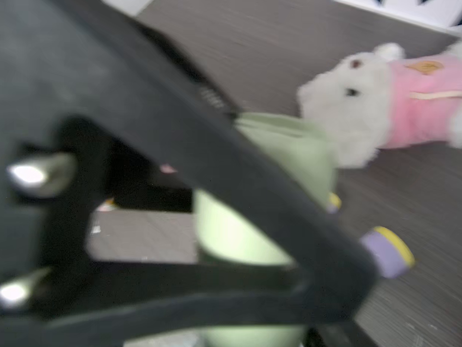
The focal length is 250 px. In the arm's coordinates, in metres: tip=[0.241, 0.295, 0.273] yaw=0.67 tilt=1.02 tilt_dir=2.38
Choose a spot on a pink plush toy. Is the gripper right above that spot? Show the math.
Pink plush toy: at (388, 100)
Spot straight below the gripper: (262, 298)
Gap right in the picture ≈ 0.163 m
Gap up in the picture ≈ 0.180 m
Picture right, in the arm's axes = (cos(yaw), sin(yaw)) = (cos(0.67), sin(0.67)) = (0.784, 0.621)
Picture up, in the arm's axes = (-sin(yaw), cos(yaw)) = (-0.621, 0.784)
Move = gap right * picture right + gap up * picture up = 0.163 * (0.784, 0.621) + 0.180 * (-0.621, 0.784) = (0.016, 0.242) m
Goal = tip + move = (0.241, 0.295) + (0.016, 0.242) = (0.257, 0.537) m
Distance to move = sqrt(0.016^2 + 0.242^2) = 0.243 m
Lined up (within 0.02 m)? 0.243 >= 0.02, so no
